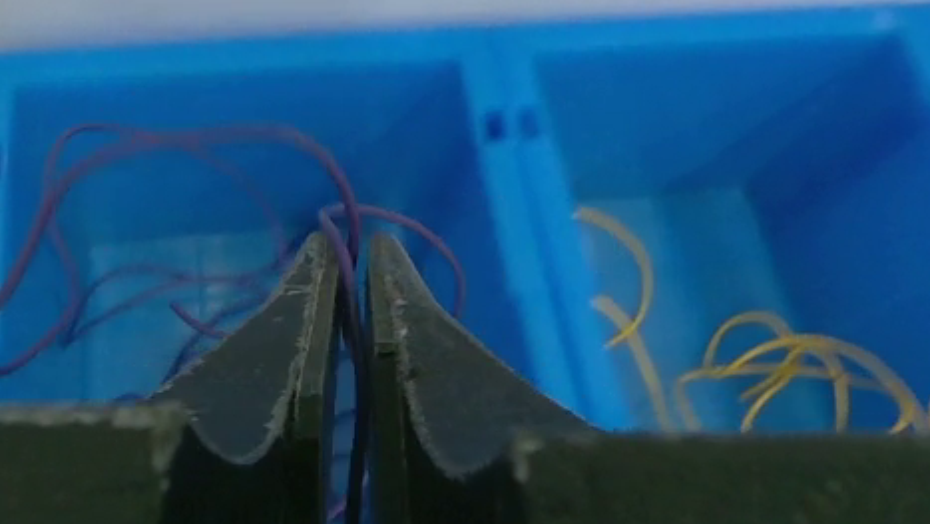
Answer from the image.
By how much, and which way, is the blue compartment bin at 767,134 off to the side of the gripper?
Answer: right: 160 mm
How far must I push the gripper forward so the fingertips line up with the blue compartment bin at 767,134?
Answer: 136 mm
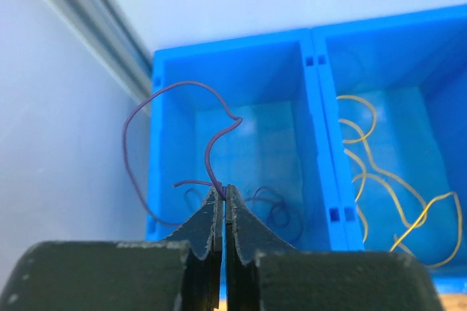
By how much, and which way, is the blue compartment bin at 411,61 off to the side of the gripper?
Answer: right: 194 mm
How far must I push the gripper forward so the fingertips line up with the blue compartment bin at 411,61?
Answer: 181 mm
